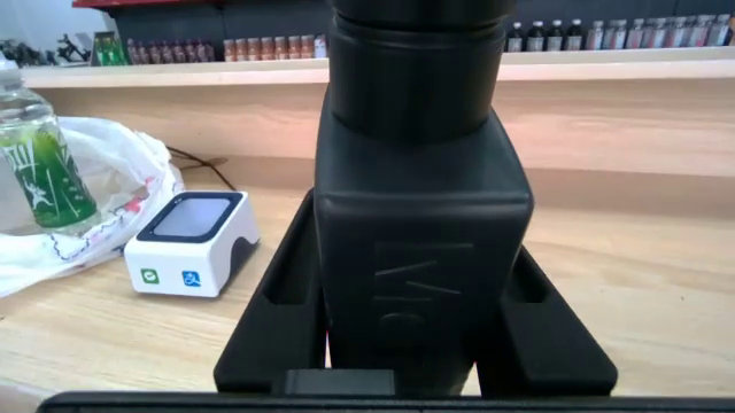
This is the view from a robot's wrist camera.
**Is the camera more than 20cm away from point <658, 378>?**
Yep.

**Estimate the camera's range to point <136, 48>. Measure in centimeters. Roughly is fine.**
207cm.

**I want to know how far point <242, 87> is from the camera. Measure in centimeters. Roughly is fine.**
68cm.

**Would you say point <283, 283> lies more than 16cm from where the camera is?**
Nope.

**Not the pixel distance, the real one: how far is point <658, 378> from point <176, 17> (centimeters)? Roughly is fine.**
262cm.

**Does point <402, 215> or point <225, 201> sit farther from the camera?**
Point <225, 201>.

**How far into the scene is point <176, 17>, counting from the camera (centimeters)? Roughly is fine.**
215cm.

